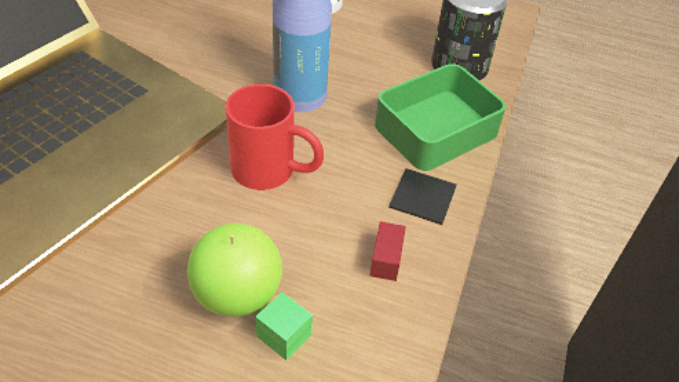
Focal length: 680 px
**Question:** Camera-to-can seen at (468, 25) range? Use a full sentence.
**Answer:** From where the picture was taken, the can seen at (468, 25) is about 77 centimetres away.

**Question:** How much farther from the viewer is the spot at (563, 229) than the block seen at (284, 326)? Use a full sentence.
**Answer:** The range offset of the spot at (563, 229) beyond the block seen at (284, 326) is 119 centimetres.

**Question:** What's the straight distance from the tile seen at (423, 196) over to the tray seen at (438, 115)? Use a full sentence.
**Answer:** The Euclidean distance from the tile seen at (423, 196) to the tray seen at (438, 115) measures 13 centimetres.

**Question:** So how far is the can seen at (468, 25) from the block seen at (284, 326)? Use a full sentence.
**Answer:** Measured point to point, the can seen at (468, 25) and the block seen at (284, 326) are 42 centimetres apart.

